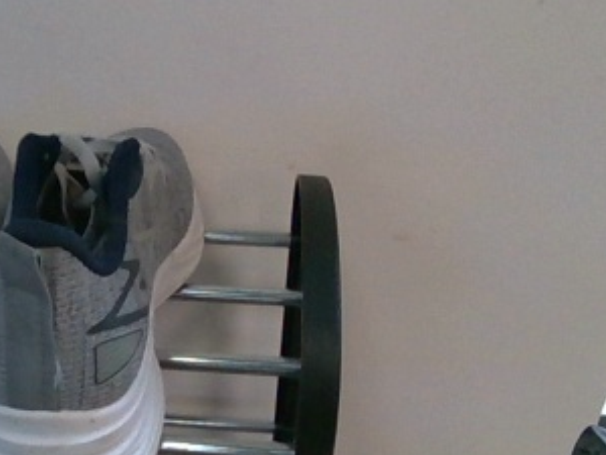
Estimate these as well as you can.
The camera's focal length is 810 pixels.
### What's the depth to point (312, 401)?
38.5 centimetres.

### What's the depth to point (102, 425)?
31.9 centimetres.

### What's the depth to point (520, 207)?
58.5 centimetres.

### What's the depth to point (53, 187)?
33.8 centimetres.

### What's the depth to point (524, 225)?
59.2 centimetres.

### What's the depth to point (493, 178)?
57.3 centimetres.

